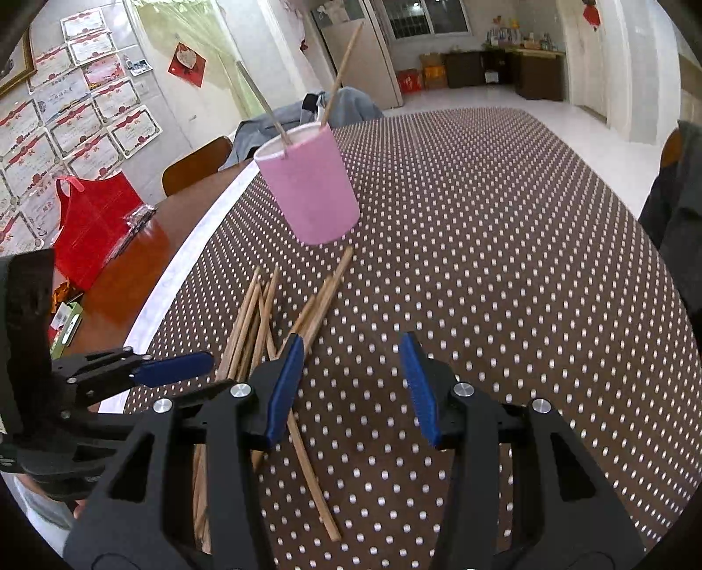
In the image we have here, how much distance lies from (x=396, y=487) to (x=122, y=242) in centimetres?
97.0

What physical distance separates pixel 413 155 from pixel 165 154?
1328 mm

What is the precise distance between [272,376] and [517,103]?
3565 mm

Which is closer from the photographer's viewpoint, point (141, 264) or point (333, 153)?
point (333, 153)

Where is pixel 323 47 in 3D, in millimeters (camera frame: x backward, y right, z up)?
(-2504, -363, 2809)

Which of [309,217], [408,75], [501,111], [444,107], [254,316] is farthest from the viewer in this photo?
[408,75]

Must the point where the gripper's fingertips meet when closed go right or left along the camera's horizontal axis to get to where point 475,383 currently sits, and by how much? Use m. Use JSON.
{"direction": "right", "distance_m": 0.076}

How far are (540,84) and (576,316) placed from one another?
3693 mm

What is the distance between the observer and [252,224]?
37.4cm

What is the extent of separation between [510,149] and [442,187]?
153mm

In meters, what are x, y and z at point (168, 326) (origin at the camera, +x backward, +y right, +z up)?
(-0.278, -0.230, -0.069)

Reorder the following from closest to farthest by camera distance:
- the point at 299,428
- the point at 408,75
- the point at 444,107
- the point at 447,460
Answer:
1. the point at 447,460
2. the point at 299,428
3. the point at 444,107
4. the point at 408,75

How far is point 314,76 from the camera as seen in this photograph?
2053 mm

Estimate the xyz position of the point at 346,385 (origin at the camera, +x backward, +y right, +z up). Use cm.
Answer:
(-17.4, -0.4, -7.8)

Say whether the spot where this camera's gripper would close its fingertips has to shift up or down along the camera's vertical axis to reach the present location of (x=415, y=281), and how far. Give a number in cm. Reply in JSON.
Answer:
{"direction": "up", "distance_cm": 2.9}

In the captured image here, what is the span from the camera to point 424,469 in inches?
4.72

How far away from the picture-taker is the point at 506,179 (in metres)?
0.275

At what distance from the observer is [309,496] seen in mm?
122

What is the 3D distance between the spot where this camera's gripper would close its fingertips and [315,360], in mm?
79

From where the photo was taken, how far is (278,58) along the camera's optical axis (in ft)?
5.297

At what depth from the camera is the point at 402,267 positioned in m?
0.233

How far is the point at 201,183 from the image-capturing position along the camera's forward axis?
2.316ft

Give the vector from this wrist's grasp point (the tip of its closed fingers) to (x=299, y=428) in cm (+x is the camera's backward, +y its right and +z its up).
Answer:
(-3.0, -3.7, -7.0)

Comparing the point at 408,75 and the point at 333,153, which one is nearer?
the point at 333,153

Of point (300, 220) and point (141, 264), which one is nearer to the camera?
point (300, 220)

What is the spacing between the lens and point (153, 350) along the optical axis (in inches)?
10.09

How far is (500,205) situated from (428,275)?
122mm
